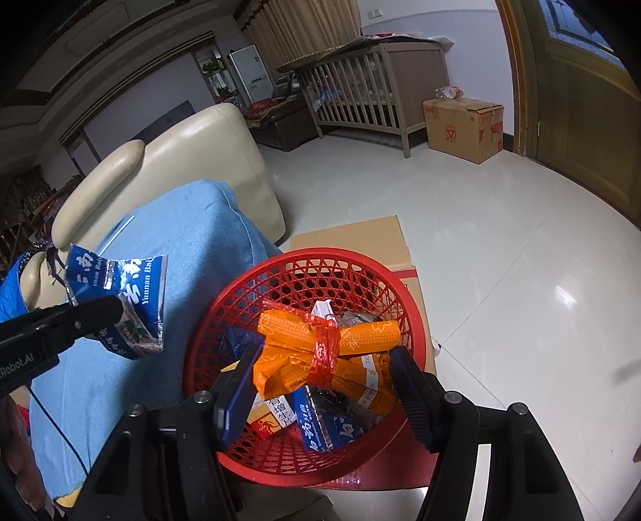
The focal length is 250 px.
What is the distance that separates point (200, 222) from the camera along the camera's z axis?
0.33 meters

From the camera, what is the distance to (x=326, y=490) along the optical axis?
0.51 metres

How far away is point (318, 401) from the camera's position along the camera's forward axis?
0.21m

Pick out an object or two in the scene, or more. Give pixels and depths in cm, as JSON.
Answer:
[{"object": "red basket", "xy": [405, 297], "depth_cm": 20.6}]

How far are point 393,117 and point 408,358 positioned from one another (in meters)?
1.75

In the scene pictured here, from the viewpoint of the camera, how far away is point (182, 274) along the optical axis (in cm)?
25.3

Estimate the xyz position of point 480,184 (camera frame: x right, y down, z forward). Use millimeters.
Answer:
(892, -556, 1120)

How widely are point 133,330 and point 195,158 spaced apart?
30.41 inches

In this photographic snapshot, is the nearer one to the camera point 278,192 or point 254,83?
point 278,192

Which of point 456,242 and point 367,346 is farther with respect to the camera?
point 456,242

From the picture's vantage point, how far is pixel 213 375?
24.8 centimetres

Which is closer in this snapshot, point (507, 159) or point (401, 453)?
point (401, 453)

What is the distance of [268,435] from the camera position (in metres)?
0.23

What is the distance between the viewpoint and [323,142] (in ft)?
7.20

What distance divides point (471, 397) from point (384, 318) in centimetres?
55.4

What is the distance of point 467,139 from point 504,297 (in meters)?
1.11

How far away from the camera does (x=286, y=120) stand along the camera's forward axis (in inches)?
82.74

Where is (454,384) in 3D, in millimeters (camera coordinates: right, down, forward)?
(382, 300, 606)
